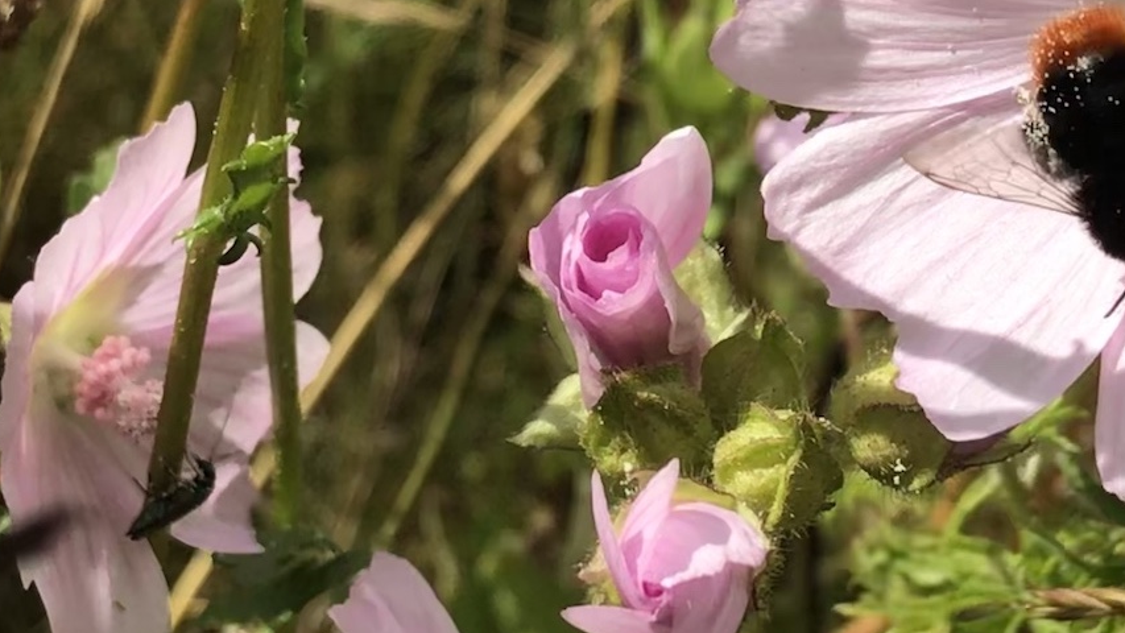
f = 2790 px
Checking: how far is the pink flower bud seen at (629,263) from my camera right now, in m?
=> That's 0.215 meters.
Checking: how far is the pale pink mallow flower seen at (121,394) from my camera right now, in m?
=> That's 0.240 meters.
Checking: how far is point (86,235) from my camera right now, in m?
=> That's 0.225 meters.
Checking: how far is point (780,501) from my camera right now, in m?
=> That's 0.212 meters.
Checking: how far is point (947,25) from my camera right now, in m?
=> That's 0.231 meters.
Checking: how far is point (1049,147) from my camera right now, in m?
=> That's 0.219 meters.
